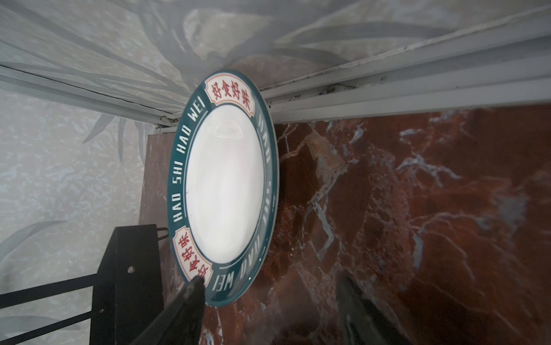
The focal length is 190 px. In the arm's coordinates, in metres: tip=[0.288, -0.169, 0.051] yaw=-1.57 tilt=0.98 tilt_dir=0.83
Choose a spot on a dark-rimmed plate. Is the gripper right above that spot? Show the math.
Dark-rimmed plate: pixel (227, 185)
Spot straight below the gripper: (315, 265)
Gap right in the image ~ -0.098 m
Gap up in the image ~ 0.053 m
Image right, in the arm's axes = (cos(yaw), sin(yaw)) = (cos(-1.57), sin(-1.57)) = (0.001, -1.000)
Image up, in the arm's axes = (-sin(yaw), cos(yaw)) = (1.000, 0.001)
Move = gap right * image right + gap up * image up = -0.098 * (0.001, -1.000) + 0.053 * (1.000, 0.001) = (0.053, 0.098) m
Target = tip + move = (0.288, -0.169) + (0.053, 0.098) = (0.341, -0.071) m
Distance to move = sqrt(0.053**2 + 0.098**2) = 0.111 m
Lined up (within 0.02 m)? 0.111 >= 0.02, so no
